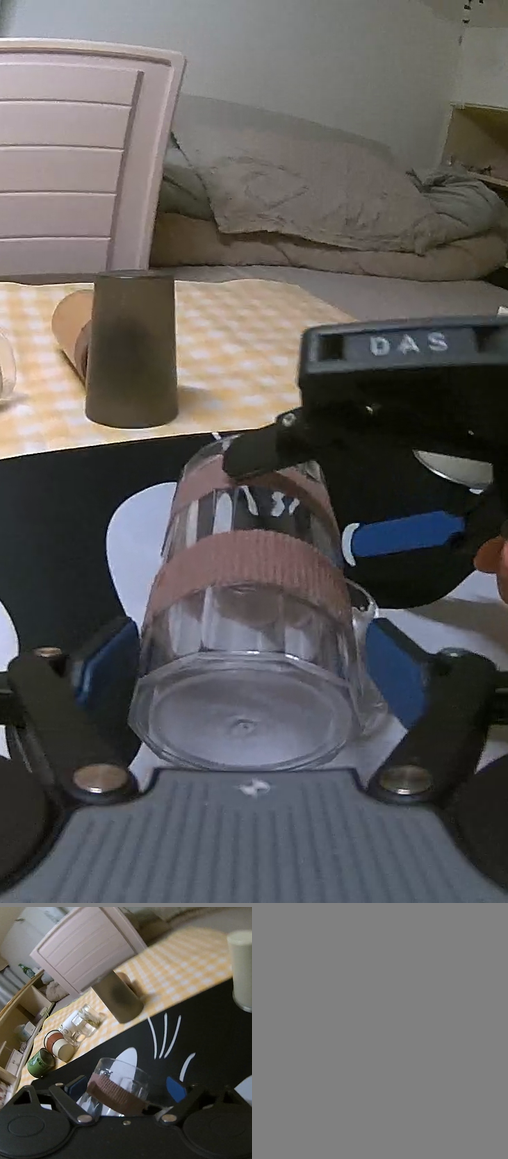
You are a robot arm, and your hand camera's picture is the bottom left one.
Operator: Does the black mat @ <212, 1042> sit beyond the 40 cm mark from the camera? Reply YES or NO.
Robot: NO.
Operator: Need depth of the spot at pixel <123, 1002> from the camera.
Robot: Maybe 30.8 cm.
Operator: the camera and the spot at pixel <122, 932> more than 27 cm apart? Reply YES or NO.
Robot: YES.
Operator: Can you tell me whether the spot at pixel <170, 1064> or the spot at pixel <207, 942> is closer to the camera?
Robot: The spot at pixel <170, 1064> is closer.
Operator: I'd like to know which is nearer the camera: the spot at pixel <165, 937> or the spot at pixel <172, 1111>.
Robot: The nearer one is the spot at pixel <172, 1111>.
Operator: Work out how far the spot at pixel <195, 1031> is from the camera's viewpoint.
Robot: I'd estimate 20.5 cm.
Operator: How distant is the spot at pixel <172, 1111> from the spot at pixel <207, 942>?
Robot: About 49.4 cm apart.
